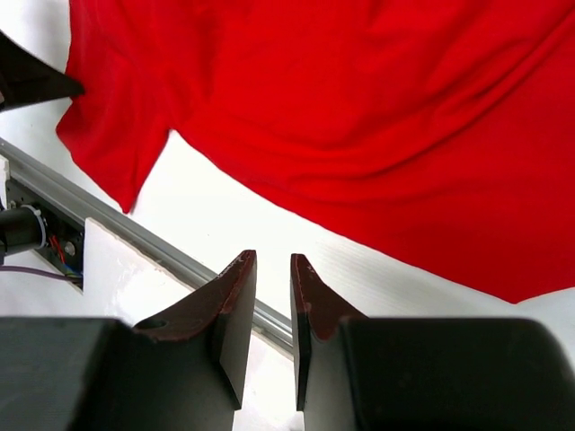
By my estimate, pixel (30, 348) is 3.2 cm from the camera.
The distance from the camera to pixel (413, 366) is 3.2 cm.
The vector from pixel (484, 142) to pixel (322, 165) has a length of 11.1 cm.
Depth comparison of pixel (484, 142) and pixel (84, 178): the farther is pixel (84, 178).
Checking pixel (6, 295) against pixel (289, 204), the one with less depth is pixel (289, 204).
